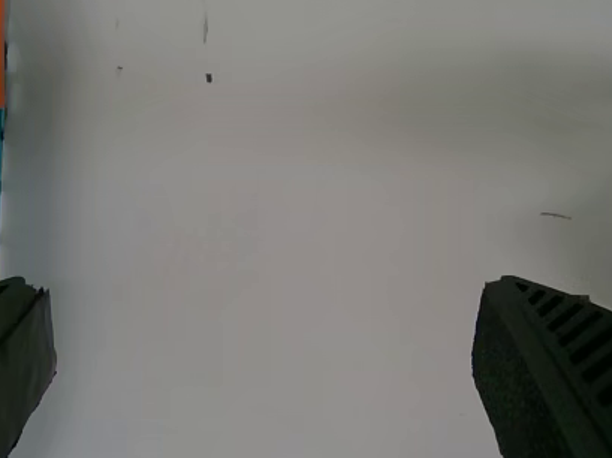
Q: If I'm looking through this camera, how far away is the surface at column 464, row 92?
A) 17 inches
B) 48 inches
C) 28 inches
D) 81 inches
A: A
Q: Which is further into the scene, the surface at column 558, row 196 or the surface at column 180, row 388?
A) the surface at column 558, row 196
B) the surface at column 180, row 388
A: A
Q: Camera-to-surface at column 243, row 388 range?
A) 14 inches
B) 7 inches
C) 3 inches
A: A
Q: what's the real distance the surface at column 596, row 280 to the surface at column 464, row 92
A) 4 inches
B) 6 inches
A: B
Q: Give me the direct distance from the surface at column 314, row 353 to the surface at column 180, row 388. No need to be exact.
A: 3 inches
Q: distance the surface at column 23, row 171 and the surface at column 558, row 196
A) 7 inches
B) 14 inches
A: B
